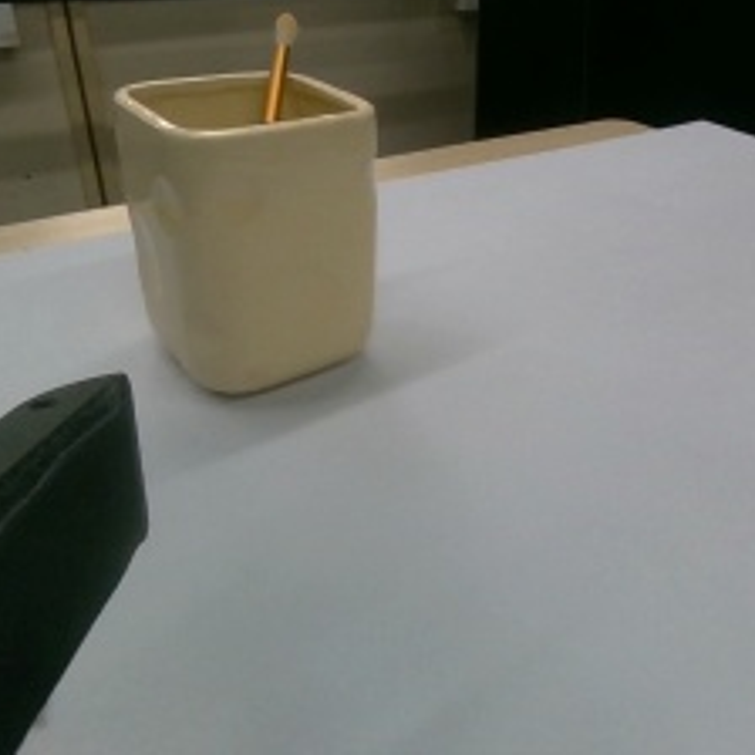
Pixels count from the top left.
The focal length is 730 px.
Operator: The cup would end up on which side, right or left, if the picture were turned through 180°?
Robot: right
Operator: To move the cup off the picture by the shortest route, should it be slid right or left?
Robot: left
